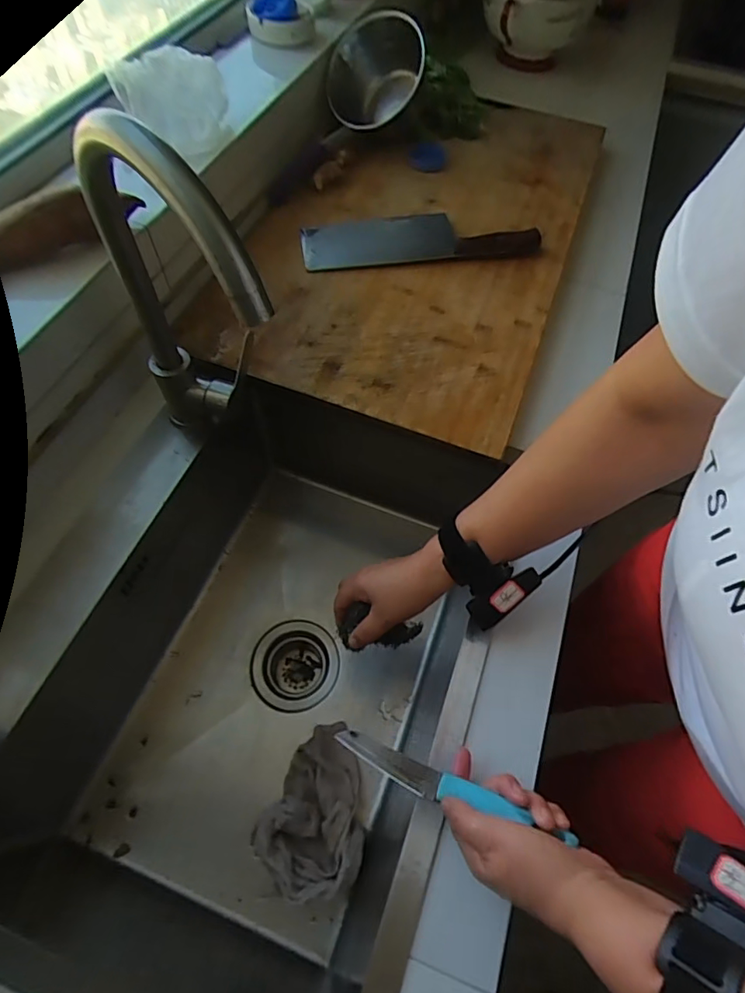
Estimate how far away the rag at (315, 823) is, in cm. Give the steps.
Endpoints: (318, 725), (327, 898)
Real size ≈ 18.8 cm
Size in the image = √((327 - 318)² + (898 - 725)²) = 173 px
Focal length ≈ 500 px
Depth = focal length · real size / size in the image = 500 · 18.8 / 173 = 54.3 cm
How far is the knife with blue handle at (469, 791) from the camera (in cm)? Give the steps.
Endpoints: (339, 743), (578, 847)
Real size ≈ 20.5 cm
Size in the image = √((578 - 339)² + (847 - 743)²) = 261 px
Depth = focal length · real size / size in the image = 500 · 20.5 / 261 = 39.3 cm
